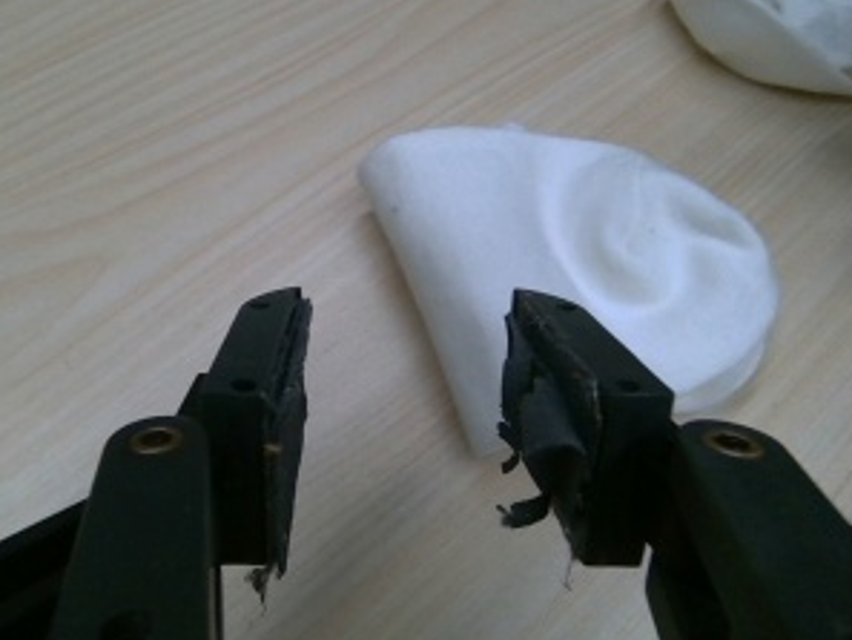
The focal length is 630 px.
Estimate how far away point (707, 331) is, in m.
0.149
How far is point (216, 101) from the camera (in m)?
0.200
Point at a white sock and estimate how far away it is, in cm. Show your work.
Pixel: (514, 208)
Edges: (417, 300), (751, 231)
Span in pixels = √((751 - 417)² + (300 - 231)²) = 341 px
Real span ≈ 8.5 cm
Depth = focal length · real span / span in pixels = 630 · 8.5 / 341 = 15.7 cm
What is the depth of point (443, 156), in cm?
15.6
